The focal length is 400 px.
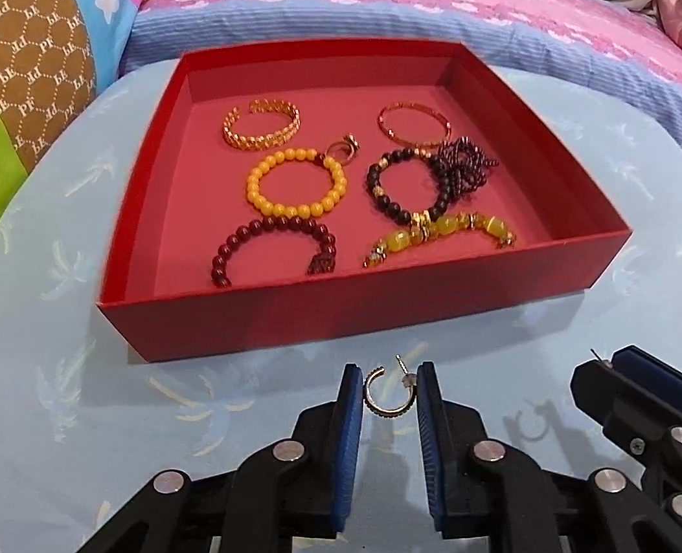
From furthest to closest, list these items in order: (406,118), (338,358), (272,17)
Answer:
(272,17) > (406,118) > (338,358)

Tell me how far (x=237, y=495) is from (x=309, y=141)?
9.66 inches

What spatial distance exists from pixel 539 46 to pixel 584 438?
1.500 ft

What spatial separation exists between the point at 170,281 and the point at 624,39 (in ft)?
2.743

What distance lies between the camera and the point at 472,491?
2.70 inches

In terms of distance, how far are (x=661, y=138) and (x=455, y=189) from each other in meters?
0.332

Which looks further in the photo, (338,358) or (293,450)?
(338,358)

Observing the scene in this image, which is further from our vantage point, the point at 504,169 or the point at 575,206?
the point at 504,169

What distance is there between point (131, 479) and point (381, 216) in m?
0.189

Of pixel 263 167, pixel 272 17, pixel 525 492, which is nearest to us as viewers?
pixel 525 492

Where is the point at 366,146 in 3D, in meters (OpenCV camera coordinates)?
(0.017, -0.091, 0.269)

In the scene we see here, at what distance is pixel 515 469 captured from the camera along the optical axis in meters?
0.067

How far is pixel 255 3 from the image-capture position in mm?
397

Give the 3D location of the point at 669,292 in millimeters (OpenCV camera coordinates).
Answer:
(216, 11, 198)

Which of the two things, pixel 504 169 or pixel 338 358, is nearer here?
pixel 338 358

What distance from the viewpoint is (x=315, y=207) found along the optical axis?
0.222 meters

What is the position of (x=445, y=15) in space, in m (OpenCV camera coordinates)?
(0.119, -0.323, 0.402)

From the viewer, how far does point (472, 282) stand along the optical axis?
0.530ft

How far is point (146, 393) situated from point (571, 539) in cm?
17.1

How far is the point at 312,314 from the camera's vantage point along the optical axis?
6.22 inches

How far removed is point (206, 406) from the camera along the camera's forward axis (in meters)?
0.161

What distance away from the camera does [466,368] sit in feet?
0.566

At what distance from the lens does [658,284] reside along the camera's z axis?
0.663ft
